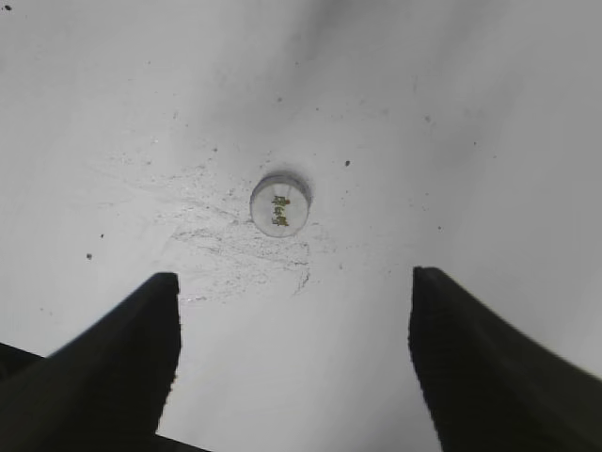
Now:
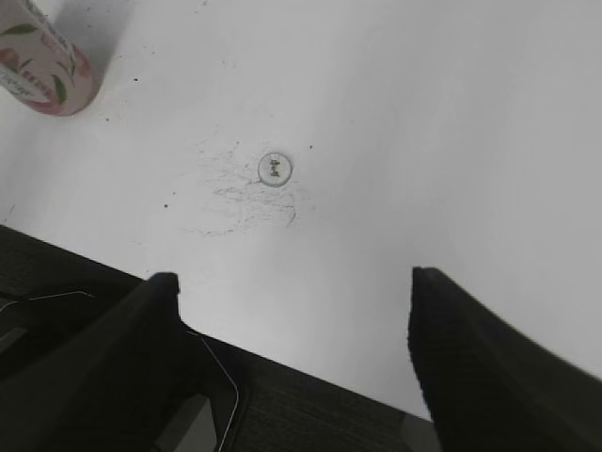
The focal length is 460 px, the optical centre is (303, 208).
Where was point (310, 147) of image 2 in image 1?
[347, 163]
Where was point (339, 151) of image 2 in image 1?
[396, 174]
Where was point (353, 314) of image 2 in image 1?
[384, 415]
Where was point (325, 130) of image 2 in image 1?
[377, 134]
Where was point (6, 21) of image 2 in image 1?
out of view
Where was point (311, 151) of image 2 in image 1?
[348, 170]
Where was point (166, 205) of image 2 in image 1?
[88, 256]
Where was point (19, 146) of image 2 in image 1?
out of view
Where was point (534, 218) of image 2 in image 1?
out of view
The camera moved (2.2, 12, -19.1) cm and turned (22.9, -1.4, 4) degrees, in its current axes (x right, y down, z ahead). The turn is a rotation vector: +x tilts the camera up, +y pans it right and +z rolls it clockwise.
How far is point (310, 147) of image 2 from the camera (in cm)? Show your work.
In image 1: (347, 163)
Lens distortion: small
With the camera's turn undone = (347, 163) rotated by (-22.9, 1.4, -4) degrees = (364, 348)
Parallax in y = 348 - 147 = 201 px
Pixels from centre = 348 - 208 = 140 px
Depth = (focal length * move down - pixels from centre * move ahead) / parallax = (460 * 12 - 140 * (-19.1)) / 201 = (5520 - (-2674)) / 201 = 8194 / 201 = 40.8 cm
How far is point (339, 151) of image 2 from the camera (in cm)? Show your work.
In image 1: (396, 174)
Lens distortion: small
With the camera's turn undone = (396, 174) rotated by (-22.9, 1.4, -4) degrees = (417, 356)
Parallax in y = 356 - 151 = 205 px
Pixels from centre = 356 - 208 = 148 px
Depth = (focal length * move down - pixels from centre * move ahead) / parallax = (460 * 12 - 148 * (-19.1)) / 205 = (5520 - (-2826.8)) / 205 = 8346.8 / 205 = 40.7 cm
